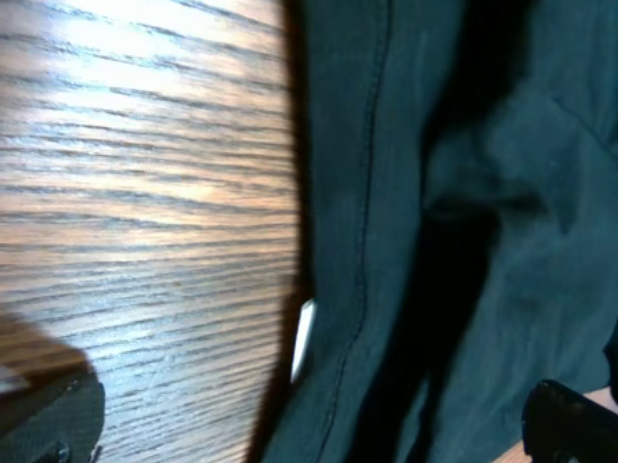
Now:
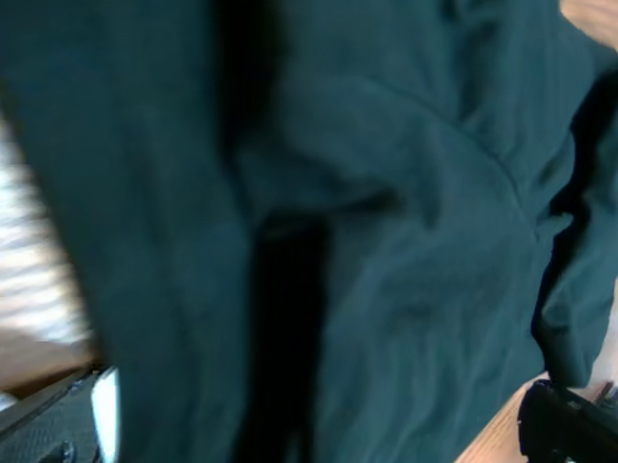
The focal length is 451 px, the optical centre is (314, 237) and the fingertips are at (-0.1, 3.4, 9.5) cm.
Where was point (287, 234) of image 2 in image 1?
[457, 218]
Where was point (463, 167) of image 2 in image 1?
[598, 185]
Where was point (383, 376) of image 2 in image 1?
[497, 350]
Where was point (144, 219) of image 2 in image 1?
[359, 185]
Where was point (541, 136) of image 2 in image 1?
out of view
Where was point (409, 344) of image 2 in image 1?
[517, 330]
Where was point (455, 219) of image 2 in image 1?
[581, 229]
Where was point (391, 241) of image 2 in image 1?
[534, 238]
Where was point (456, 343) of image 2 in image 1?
[552, 338]
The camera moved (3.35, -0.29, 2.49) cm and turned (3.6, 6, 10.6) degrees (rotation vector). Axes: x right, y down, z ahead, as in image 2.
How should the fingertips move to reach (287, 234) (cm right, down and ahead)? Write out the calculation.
Match in image 1: (457, 218)
Lens distortion: small
Corrected for the turn = (457, 218) rotated by (-3.6, -6, -10.6) degrees = (403, 225)
Parallax in x = 403 - 287 = 116 px
Pixels from centre = 403 - 314 = 89 px
Depth = (focal length * move right - pixels from centre * move ahead) / parallax = (451 * 3.35 - 89 * 2.49) / 116 = (1510.85 - 221.61) / 116 = 1289.24 / 116 = 11.1 cm
Right of the camera = (x - centre x) * depth / focal length = (287 - 314) * 11.1 / 451 = -0.7 cm
Down from the camera = (y - centre y) * depth / focal length = (234 - 237) * 11.1 / 451 = -0.1 cm
From the fingertips = (right, down, depth) - fingertips = (-0.7, -0.1, 11.1) - (-0.1, 3.4, 9.5) = (-0.6, -3.5, 1.6) cm
Between the fingers? no
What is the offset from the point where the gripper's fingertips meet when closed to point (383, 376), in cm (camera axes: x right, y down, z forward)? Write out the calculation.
Match in image 1: (497, 350)
Lens distortion: small
Corrected for the turn = (497, 350) rotated by (-3.6, -6, -10.6) degrees = (466, 345)
Parallax in x = 466 - 383 = 83 px
Pixels from centre = 466 - 314 = 152 px
Depth = (focal length * move right - pixels from centre * move ahead) / parallax = (451 * 3.35 - 152 * 2.49) / 83 = (1510.85 - 378.48) / 83 = 1132.37 / 83 = 13.6 cm
Right of the camera = (x - centre x) * depth / focal length = (383 - 314) * 13.6 / 451 = 2.1 cm
Down from the camera = (y - centre y) * depth / focal length = (376 - 237) * 13.6 / 451 = 4.2 cm
From the fingertips = (right, down, depth) - fingertips = (2.1, 4.2, 13.6) - (-0.1, 3.4, 9.5) = (2.2, 0.8, 4.1) cm
Between the fingers? no
